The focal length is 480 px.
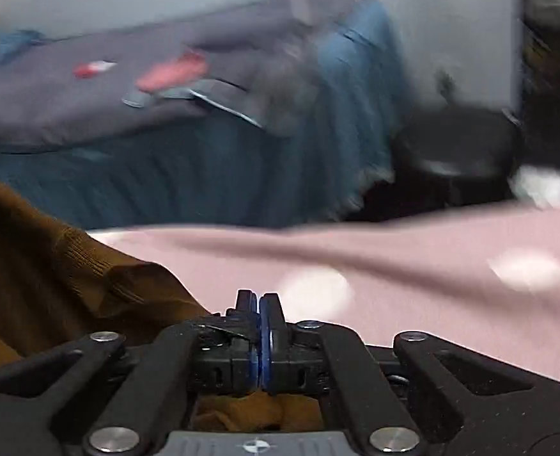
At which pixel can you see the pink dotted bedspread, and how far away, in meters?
(481,273), 0.378 meters

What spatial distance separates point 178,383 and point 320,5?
1.081 m

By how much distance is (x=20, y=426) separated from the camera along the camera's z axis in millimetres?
55

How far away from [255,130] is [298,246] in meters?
0.446

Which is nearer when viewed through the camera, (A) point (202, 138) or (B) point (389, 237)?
(B) point (389, 237)

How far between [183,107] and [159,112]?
0.201 feet

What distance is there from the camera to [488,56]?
121.7cm

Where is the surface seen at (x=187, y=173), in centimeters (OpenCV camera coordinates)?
(-19.6, -11.5, 99.3)

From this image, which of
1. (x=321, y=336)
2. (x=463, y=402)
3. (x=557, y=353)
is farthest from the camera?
(x=557, y=353)

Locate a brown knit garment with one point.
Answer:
[46, 279]

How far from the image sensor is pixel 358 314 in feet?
1.368

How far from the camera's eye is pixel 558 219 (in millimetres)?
399

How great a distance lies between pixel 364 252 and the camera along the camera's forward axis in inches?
17.81

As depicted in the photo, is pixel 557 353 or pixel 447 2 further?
pixel 447 2

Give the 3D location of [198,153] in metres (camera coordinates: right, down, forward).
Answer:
(-0.163, -0.148, 0.934)

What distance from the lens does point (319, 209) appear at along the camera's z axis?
3.429 feet

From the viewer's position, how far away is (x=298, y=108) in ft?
2.848

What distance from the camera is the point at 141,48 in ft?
4.381

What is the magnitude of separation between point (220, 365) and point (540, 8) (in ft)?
2.754
